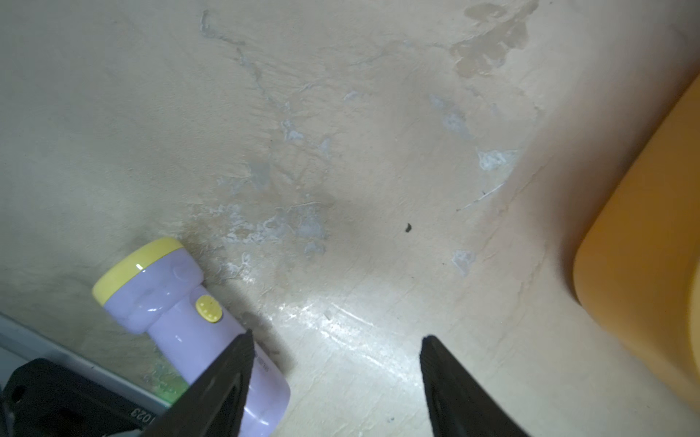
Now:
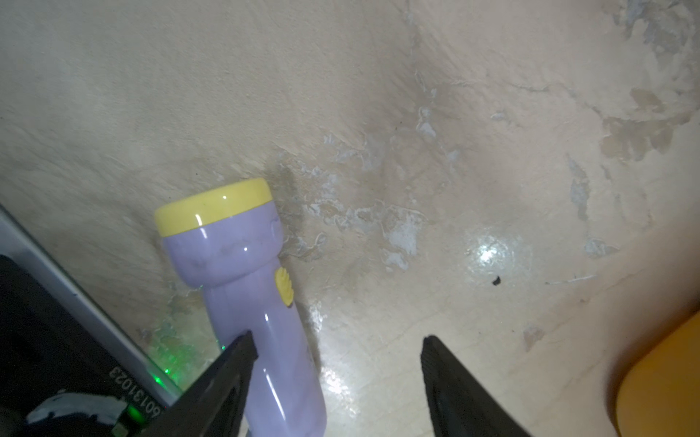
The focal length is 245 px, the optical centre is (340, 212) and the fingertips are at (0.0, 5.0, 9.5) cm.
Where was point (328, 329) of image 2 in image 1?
[280, 324]
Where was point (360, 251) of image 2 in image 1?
[280, 253]
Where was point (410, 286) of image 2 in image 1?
[333, 263]
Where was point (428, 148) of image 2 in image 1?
[301, 149]
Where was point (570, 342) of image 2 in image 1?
[506, 251]
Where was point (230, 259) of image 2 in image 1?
[143, 306]
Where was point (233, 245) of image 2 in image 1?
[141, 296]
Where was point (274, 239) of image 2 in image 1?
[178, 278]
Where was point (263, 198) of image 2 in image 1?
[168, 250]
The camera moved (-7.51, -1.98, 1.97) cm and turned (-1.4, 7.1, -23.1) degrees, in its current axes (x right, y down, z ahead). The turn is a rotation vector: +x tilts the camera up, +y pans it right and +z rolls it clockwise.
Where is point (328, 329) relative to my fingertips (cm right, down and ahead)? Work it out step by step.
In image 1: (280, 324)
Lens distortion: small
Without the rotation = (280, 324) rotated by (1.4, -7.1, 23.1) degrees = (208, 283)
Shift in x = 208 - 328 = -120 px
Pixels from centre = 208 - 340 = -132 px
Depth = (focal length * move right - pixels from centre * move ahead) / shift = (245 * (-7.51) - (-132) * 1.97) / (-120) = (-1839.95 - (-260.04)) / (-120) = -1579.91 / (-120) = 13.2 cm
Right of the camera ~ -0.6 cm
Down from the camera ~ 6.0 cm
Offset = (right, down, depth) - fingertips = (-0.6, 6.0, 13.2) - (0.0, 5.0, 9.5) = (-0.6, 1.0, 3.7) cm
Between the fingers? no
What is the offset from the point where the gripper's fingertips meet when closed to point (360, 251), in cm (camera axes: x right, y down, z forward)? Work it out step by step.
In image 1: (280, 253)
Lens distortion: small
Without the rotation = (280, 253) rotated by (1.4, -7.1, 23.1) degrees = (237, 215)
Shift in x = 237 - 360 = -123 px
Pixels from centre = 237 - 340 = -103 px
Depth = (focal length * move right - pixels from centre * move ahead) / shift = (245 * (-7.51) - (-103) * 1.97) / (-123) = (-1839.95 - (-202.91)) / (-123) = -1637.04 / (-123) = 13.3 cm
Right of the camera = (x - centre x) * depth / focal length = (360 - 340) * 13.3 / 245 = 1.1 cm
Down from the camera = (y - centre y) * depth / focal length = (251 - 212) * 13.3 / 245 = 2.1 cm
Offset = (right, down, depth) - fingertips = (1.1, 2.1, 13.3) - (0.0, 5.0, 9.5) = (1.1, -2.9, 3.8) cm
Between the fingers? no
